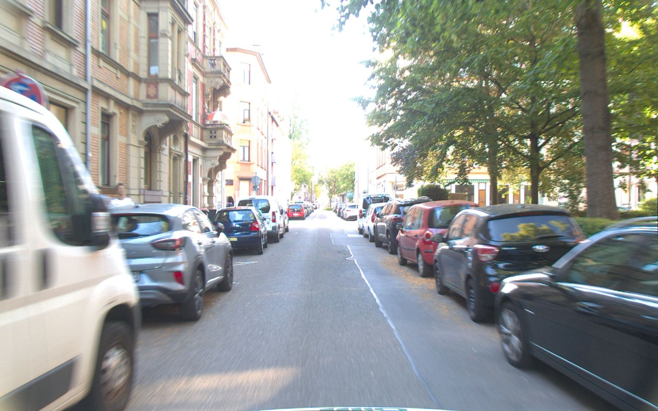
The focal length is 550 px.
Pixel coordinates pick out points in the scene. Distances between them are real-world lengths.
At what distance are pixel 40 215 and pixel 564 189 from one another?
18352mm

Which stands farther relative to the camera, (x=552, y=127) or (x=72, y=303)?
(x=552, y=127)

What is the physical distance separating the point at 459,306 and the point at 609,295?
4908 millimetres

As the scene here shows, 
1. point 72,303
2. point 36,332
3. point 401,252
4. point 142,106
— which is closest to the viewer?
point 36,332

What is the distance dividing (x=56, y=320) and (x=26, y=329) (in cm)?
31

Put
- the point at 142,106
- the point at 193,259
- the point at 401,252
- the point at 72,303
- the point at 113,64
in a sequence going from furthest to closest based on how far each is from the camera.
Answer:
the point at 142,106 → the point at 113,64 → the point at 401,252 → the point at 193,259 → the point at 72,303

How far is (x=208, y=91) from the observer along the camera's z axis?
2859cm

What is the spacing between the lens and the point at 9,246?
2.69m

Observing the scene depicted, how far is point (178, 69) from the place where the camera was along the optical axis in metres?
19.9

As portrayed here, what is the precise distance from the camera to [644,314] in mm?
3468

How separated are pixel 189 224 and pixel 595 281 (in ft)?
16.5

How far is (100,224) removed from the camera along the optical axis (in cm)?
365

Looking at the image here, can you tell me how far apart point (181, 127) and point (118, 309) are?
17.4 m

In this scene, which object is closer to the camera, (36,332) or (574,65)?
(36,332)

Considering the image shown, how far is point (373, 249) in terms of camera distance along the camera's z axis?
18643 millimetres

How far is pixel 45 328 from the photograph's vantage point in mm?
3019

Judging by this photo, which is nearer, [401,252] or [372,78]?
[401,252]

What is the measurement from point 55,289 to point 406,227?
11377 mm

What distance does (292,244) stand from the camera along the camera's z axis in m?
20.4

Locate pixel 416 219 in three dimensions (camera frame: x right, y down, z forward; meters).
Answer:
(1.96, 0.38, 13.19)

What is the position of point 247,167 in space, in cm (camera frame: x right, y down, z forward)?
(-778, -296, 4954)

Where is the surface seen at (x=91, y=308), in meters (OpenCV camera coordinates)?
(-1.58, 0.66, 3.61)

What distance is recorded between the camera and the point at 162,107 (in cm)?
1840
